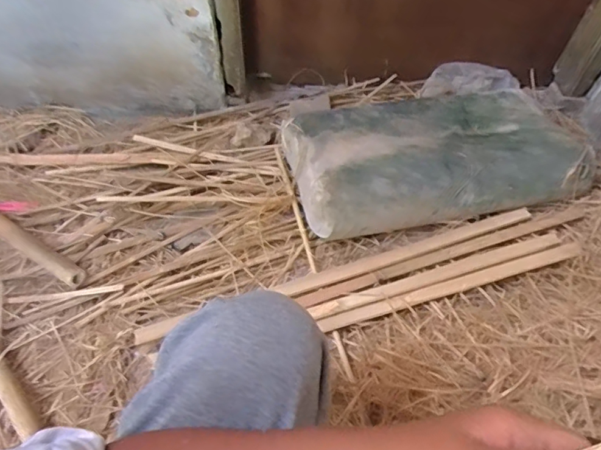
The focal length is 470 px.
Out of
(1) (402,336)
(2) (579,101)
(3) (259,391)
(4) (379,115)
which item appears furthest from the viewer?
(2) (579,101)

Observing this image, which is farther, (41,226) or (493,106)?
(493,106)

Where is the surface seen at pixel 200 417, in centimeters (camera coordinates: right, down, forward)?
(-8.5, 16.3, 38.9)

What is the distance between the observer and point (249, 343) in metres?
0.403

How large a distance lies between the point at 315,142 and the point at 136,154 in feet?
1.444

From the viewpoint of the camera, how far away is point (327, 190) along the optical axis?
36.17 inches

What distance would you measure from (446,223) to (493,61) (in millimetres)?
481

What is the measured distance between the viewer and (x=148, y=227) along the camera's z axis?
0.996 metres

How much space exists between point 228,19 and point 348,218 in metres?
0.501

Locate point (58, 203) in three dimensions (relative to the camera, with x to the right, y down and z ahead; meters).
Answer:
(-0.535, -0.048, 0.999)

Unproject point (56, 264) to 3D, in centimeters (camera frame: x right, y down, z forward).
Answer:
(-48.7, 7.9, 90.0)

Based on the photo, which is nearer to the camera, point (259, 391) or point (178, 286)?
point (259, 391)

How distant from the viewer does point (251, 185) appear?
105.2cm

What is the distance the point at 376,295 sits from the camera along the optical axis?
2.934ft

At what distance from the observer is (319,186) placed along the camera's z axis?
933 millimetres

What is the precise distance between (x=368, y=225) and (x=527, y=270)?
1.025 ft

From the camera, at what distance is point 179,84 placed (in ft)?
3.689

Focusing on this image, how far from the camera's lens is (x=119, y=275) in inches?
36.26

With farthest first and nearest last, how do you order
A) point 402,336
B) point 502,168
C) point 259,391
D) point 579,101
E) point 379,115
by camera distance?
point 579,101, point 379,115, point 502,168, point 402,336, point 259,391

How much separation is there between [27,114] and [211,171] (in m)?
0.508

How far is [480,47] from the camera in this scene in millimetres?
1161

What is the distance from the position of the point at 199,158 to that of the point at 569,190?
2.609 feet

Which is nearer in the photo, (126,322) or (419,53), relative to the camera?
(126,322)
